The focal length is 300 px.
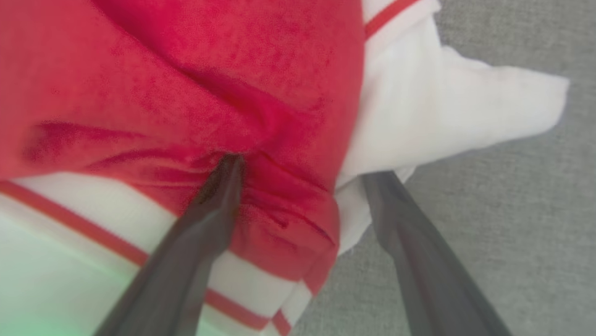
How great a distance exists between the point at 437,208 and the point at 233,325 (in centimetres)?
7.7

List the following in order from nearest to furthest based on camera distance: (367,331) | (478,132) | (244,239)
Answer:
(478,132) → (244,239) → (367,331)

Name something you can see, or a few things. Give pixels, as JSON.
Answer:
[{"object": "garment", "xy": [200, 51]}]

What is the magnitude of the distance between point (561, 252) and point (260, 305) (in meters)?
0.105

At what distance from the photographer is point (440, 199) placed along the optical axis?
0.343 ft

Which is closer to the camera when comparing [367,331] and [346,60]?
[346,60]

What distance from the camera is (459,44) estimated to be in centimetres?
9.3

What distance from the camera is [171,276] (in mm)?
67

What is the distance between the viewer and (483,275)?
0.354ft

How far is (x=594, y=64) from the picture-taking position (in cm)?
8.8

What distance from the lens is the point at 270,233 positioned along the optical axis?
9.5 centimetres

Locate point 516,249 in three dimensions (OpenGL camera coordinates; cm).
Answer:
(7.7, -2.9, -10.4)

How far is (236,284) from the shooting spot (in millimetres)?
96

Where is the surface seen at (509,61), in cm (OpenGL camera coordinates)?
(6.9, 3.5, -9.2)

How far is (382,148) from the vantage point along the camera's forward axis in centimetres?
8.3

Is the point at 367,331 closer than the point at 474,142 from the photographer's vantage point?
No

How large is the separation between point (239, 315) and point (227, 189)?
4.0 cm
